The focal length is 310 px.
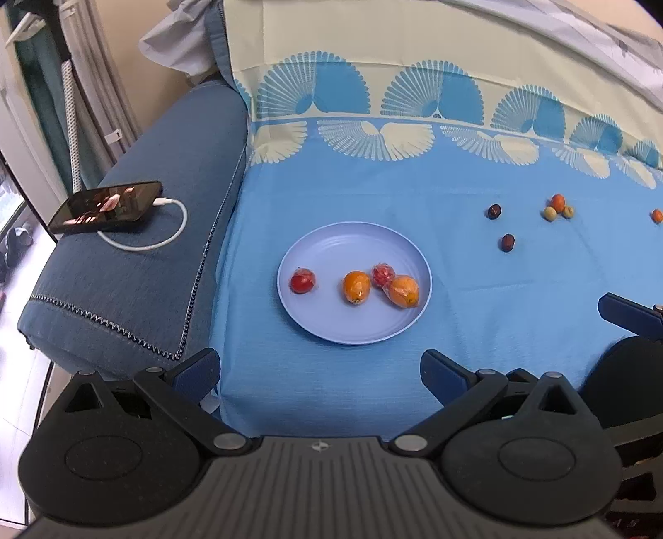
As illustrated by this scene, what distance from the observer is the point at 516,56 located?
51.2 centimetres

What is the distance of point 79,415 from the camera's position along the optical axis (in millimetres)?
55

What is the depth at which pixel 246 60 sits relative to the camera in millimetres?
568

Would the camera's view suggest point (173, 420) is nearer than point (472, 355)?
Yes

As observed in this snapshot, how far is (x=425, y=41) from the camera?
53.1 centimetres

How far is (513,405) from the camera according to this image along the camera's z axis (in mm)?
77

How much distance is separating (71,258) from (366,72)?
2.218ft

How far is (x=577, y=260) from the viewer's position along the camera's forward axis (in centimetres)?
40.0

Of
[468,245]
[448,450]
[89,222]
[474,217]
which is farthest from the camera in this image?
[474,217]

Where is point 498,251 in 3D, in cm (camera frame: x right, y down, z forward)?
(27.9, -3.9, 43.0)

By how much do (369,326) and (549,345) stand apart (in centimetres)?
25.4

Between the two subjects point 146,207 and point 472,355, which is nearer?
point 146,207

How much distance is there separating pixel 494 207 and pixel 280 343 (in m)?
0.42

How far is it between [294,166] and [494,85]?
55.9 centimetres

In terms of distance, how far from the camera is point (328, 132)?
66.1 centimetres

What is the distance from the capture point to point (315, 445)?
0.06 metres

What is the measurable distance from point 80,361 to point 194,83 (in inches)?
28.54

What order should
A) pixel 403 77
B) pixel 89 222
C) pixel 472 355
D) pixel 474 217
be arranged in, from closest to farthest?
pixel 89 222
pixel 472 355
pixel 474 217
pixel 403 77

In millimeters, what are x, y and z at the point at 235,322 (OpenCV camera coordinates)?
(-109, 58, 376)

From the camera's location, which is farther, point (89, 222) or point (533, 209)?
point (533, 209)

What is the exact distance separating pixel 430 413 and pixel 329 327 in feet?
0.52

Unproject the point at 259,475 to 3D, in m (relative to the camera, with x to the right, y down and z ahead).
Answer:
(-0.012, 0.038, 0.049)

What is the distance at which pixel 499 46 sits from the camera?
505 millimetres
